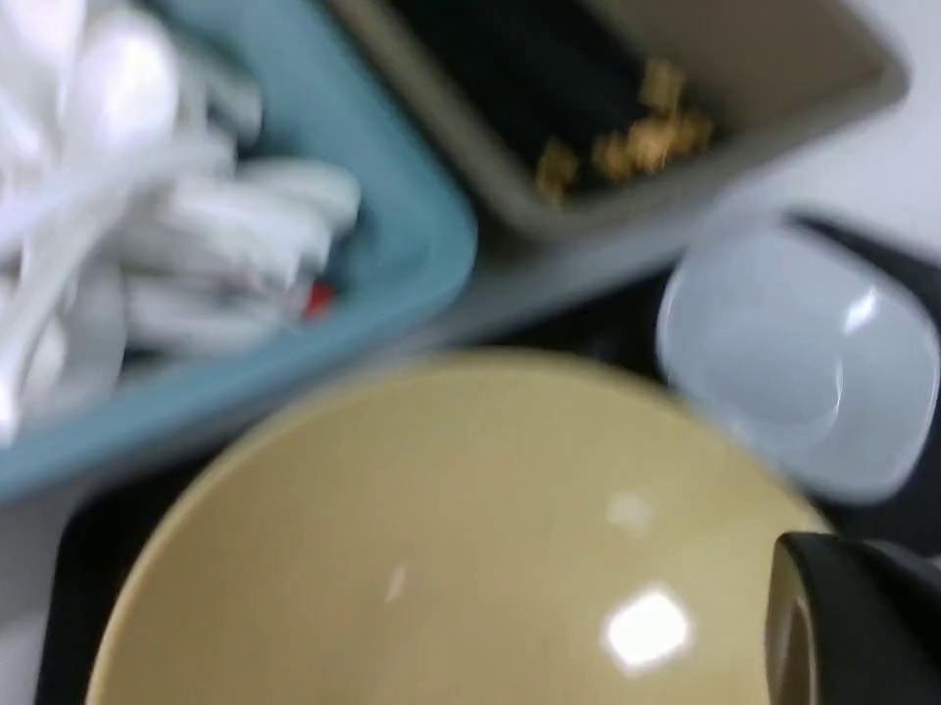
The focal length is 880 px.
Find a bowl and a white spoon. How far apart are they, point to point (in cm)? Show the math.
Bowl: pixel (481, 535), depth ~ 30.5 cm
White spoon: pixel (120, 116), depth ~ 25.9 cm
Offset in the image plane ~ 16.7 cm
Depth offset = 30.5 - 25.9 = 4.6 cm
Distance = sqrt(offset in the image plane**2 + depth offset**2) = sqrt(16.7**2 + 4.6**2) = 17.3 cm
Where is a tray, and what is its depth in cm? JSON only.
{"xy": [403, 262], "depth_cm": 27.4}
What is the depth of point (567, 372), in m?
0.278
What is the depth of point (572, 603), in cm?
31.6
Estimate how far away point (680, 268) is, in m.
0.374
